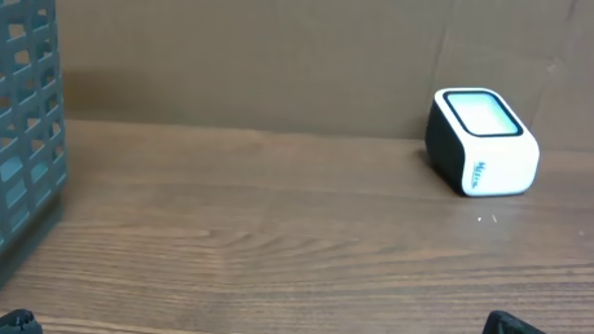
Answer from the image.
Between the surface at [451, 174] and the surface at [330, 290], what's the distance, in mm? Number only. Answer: 240
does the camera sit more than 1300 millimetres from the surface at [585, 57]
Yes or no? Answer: No.
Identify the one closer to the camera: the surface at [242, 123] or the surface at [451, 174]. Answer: surface at [451, 174]
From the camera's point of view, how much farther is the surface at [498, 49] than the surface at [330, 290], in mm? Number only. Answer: 229
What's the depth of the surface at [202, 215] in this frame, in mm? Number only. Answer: 416
